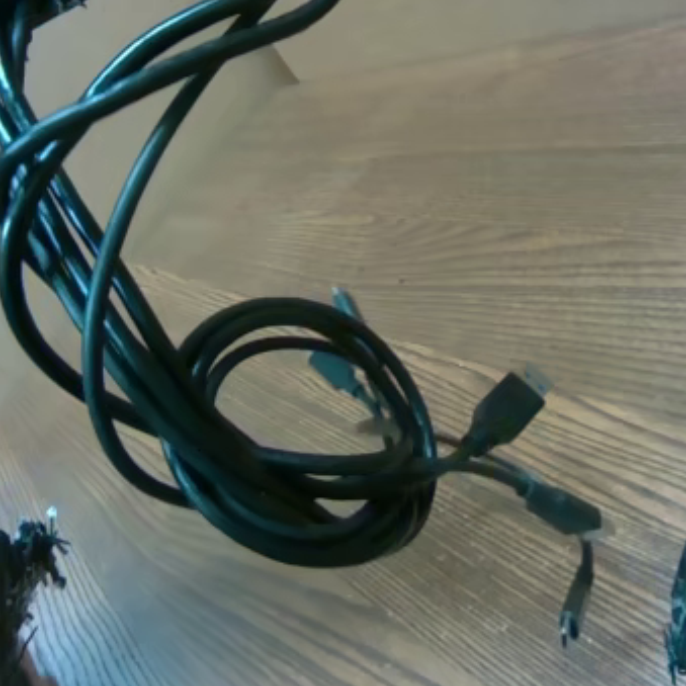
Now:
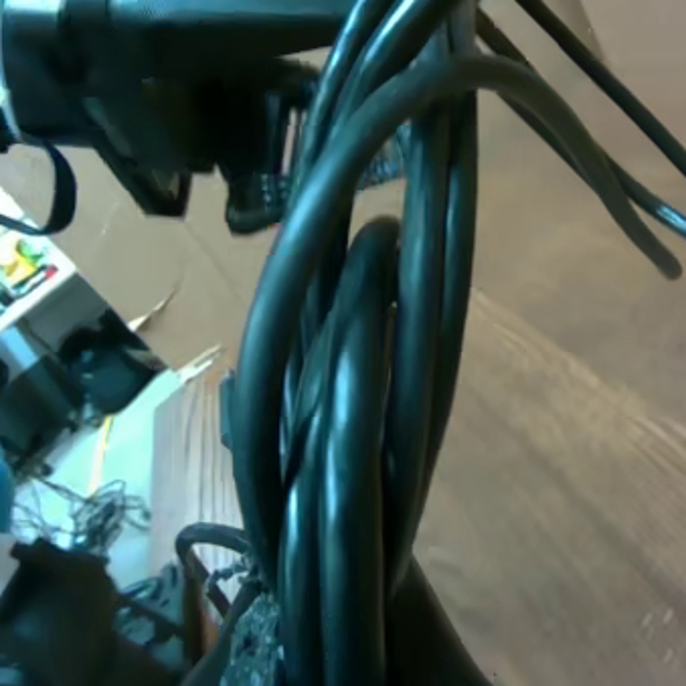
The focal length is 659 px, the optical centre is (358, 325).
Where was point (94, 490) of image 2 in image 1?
out of view
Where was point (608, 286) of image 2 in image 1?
[336, 256]
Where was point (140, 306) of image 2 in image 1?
out of view
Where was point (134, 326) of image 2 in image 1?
out of view
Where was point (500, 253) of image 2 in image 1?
[241, 255]
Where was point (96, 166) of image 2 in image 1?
out of view
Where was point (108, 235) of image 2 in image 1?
out of view
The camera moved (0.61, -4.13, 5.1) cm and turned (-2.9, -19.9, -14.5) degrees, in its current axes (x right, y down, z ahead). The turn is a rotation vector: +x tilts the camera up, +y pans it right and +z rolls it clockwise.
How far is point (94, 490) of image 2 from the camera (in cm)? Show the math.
In image 1: out of view, so can't triangulate
Estimated depth ≈ 309.2 cm
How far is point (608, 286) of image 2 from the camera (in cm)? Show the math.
In image 1: (336, 256)
Lens distortion: small
Corrected for the turn = (336, 256) rotated by (2.9, 19.9, 14.5) degrees = (594, 244)
Disparity in y = 244 - 286 = -42 px
Pixels from centre = 244 - 325 = -81 px
Depth = (focal length × move down - pixels from centre × move ahead) / disparity = (659 × (-4.13) - (-81) × 5.1) / (-42) = (-2721.67 - (-413.1)) / (-42) = -2308.57 / (-42) = 55.0 cm
